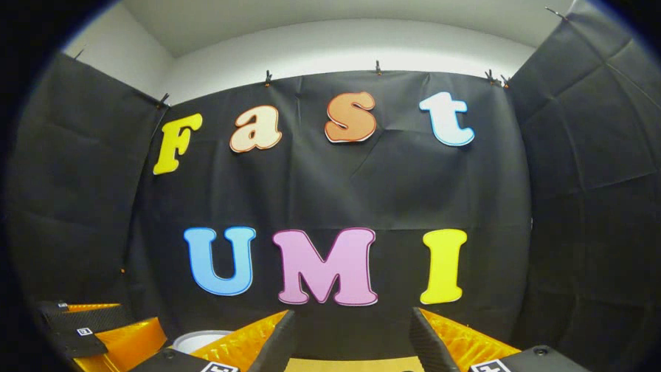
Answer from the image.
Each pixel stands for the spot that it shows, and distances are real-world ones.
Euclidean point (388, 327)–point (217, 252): 0.58 m
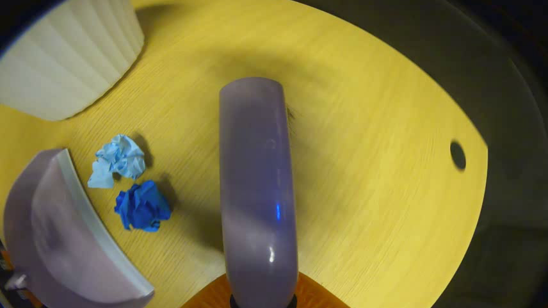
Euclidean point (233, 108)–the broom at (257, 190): 0.05 m
